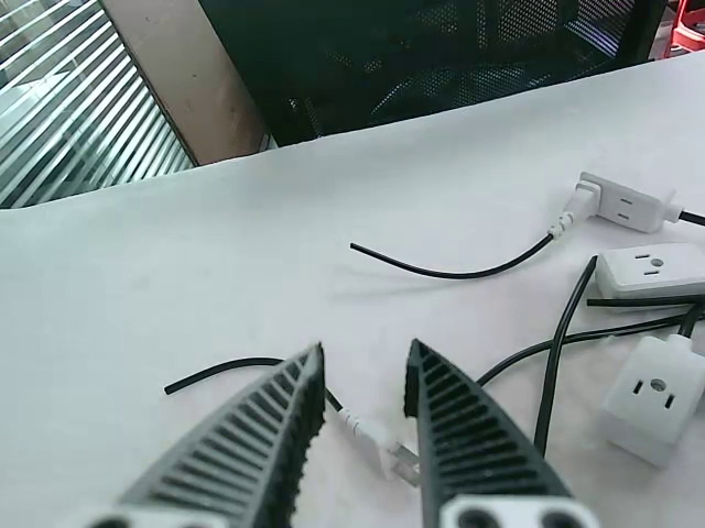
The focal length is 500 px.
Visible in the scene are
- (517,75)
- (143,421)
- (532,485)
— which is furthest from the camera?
(517,75)

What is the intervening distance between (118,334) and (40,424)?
0.070 meters

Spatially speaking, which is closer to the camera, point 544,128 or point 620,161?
point 620,161

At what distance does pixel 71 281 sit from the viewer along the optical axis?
41.0cm

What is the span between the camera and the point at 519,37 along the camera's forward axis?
57.8 centimetres

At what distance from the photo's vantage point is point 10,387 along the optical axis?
334mm

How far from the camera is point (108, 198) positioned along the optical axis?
50.4cm

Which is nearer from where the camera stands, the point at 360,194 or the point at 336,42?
the point at 360,194

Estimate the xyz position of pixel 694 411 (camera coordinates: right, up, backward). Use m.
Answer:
(0.135, -0.058, -0.197)

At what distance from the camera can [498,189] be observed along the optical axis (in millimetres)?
356

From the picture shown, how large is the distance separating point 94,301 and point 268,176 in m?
0.178

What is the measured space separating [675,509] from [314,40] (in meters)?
0.522

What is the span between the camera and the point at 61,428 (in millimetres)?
296

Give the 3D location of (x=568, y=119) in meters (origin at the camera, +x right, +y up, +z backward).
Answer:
(0.172, 0.117, -0.398)

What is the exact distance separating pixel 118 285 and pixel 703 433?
1.246 ft

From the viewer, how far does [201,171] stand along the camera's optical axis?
49.7cm

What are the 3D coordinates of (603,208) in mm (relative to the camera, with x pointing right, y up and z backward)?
(150, 34, -301)

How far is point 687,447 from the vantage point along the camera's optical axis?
20.4 cm

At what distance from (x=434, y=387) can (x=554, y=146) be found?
0.316 metres

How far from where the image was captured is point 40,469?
27.8cm

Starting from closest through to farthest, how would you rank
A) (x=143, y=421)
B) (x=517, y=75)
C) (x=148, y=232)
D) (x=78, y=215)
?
1. (x=143, y=421)
2. (x=148, y=232)
3. (x=78, y=215)
4. (x=517, y=75)

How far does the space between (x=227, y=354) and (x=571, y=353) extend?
0.194 m

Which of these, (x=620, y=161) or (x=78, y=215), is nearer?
(x=620, y=161)
